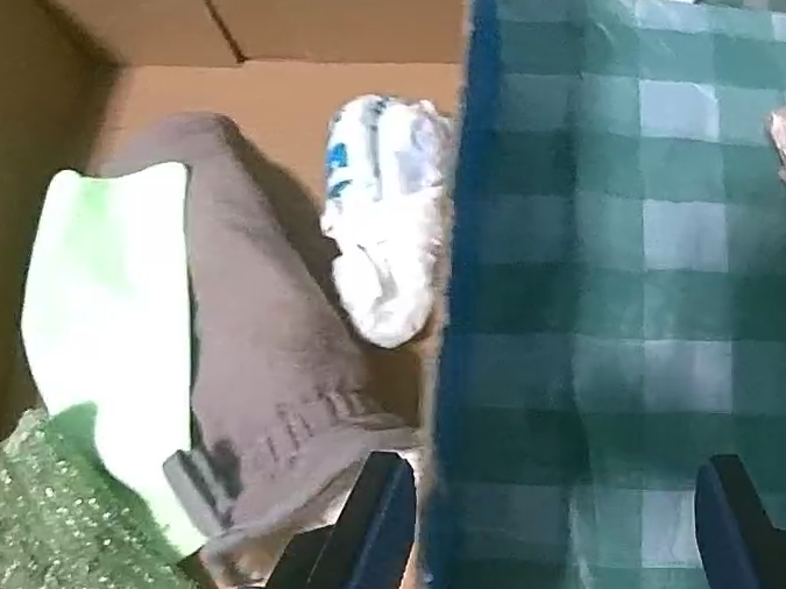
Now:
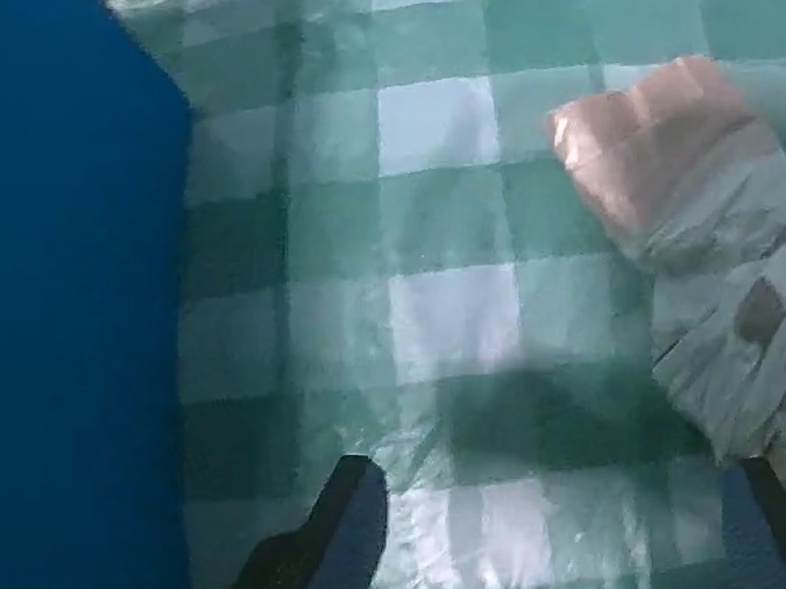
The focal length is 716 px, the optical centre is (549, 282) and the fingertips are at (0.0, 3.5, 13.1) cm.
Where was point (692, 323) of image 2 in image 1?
out of view
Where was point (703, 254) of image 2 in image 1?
out of view
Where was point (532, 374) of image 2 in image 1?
[731, 275]
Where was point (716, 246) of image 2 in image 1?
out of view
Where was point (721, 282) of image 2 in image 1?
out of view
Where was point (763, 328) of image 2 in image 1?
out of view
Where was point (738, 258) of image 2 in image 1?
out of view
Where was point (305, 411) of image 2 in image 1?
[582, 276]
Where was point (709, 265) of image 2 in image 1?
out of view
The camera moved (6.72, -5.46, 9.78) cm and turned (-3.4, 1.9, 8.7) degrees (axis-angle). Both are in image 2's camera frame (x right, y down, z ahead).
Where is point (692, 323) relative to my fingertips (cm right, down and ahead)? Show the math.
Same point in image 1: out of view, so can't triangulate
Depth ≈ 16.2 cm
Right of the camera = (x − centre x) × depth / focal length = (692 − 549) × 16.2 / 716 = 3.2 cm
Down from the camera = (y − centre y) × depth / focal length = (323 − 282) × 16.2 / 716 = 0.9 cm
From the fingertips = (right, down, depth) − fingertips = (3.2, 0.9, 16.2) − (0.0, 3.5, 13.1) = (3.2, -2.6, 3.1) cm
Between the fingers? no
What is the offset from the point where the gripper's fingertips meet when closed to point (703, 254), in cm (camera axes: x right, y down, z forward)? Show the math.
Same point in image 1: out of view, so can't triangulate
Depth ≈ 16.1 cm
Right of the camera = (x − centre x) × depth / focal length = (703 − 549) × 16.1 / 716 = 3.5 cm
Down from the camera = (y − centre y) × depth / focal length = (254 − 282) × 16.1 / 716 = -0.6 cm
From the fingertips = (right, down, depth) − fingertips = (3.5, -0.6, 16.1) − (0.0, 3.5, 13.1) = (3.5, -4.1, 3.0) cm
Between the fingers? no
